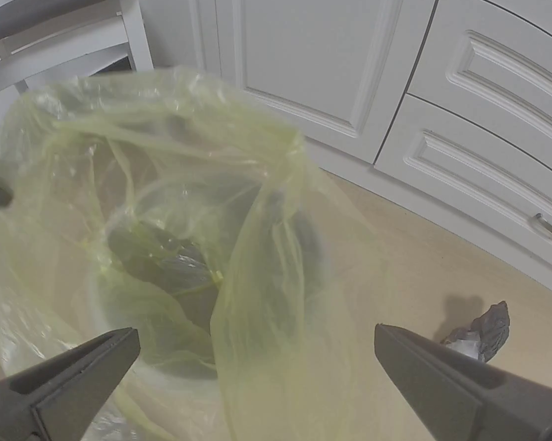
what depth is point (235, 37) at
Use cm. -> 45.5 centimetres
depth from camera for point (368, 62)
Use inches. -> 14.9 inches
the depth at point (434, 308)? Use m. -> 0.452 metres
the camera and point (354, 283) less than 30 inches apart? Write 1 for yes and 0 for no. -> 1
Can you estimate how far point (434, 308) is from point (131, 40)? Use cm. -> 68.1 centimetres
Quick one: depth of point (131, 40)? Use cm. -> 26.4 centimetres
